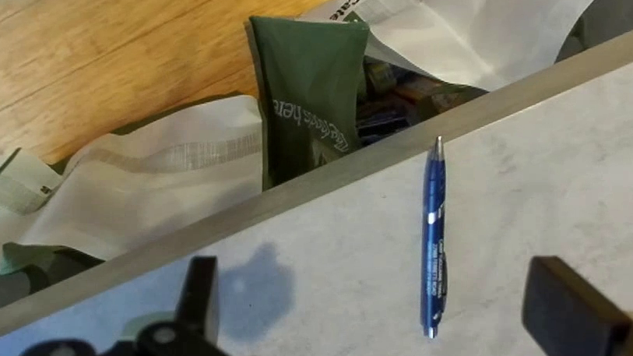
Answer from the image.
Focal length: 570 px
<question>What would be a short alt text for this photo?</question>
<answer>Pen on a countertop above shopping bags</answer>
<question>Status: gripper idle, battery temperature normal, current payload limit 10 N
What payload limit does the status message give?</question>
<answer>The status message gives a payload limit of 10 N.</answer>
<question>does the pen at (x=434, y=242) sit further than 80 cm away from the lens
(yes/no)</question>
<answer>No.</answer>
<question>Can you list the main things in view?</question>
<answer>Blue pen, pale counter, bags, wooden floor, dark gripper parts</answer>
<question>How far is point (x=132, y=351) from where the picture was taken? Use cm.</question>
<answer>10.9</answer>
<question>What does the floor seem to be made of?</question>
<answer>The floor seems to be made of wood.</answer>
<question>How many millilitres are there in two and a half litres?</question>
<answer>There are 2,500 millilitres in two and a half litres.</answer>
